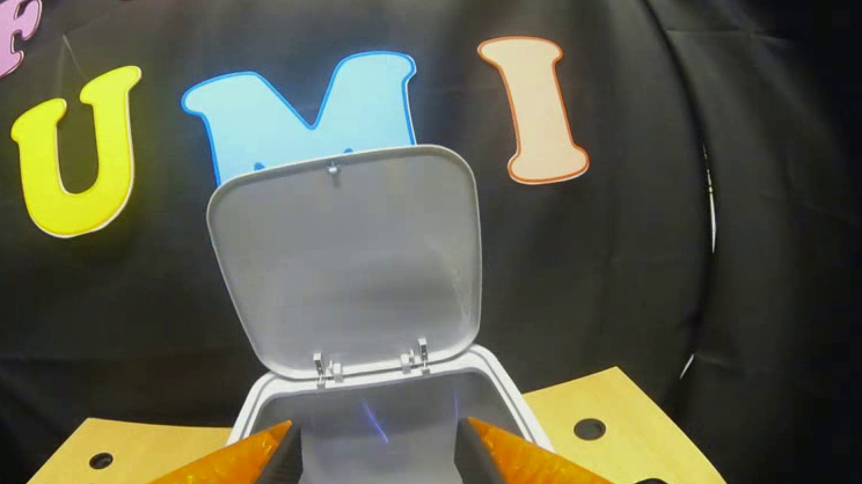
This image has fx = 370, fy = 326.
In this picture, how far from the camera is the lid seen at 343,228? It's about 263 millimetres away.
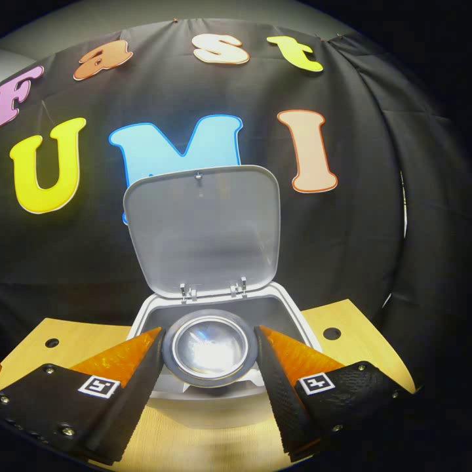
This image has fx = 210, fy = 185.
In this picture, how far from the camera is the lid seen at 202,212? It's about 259 millimetres away.
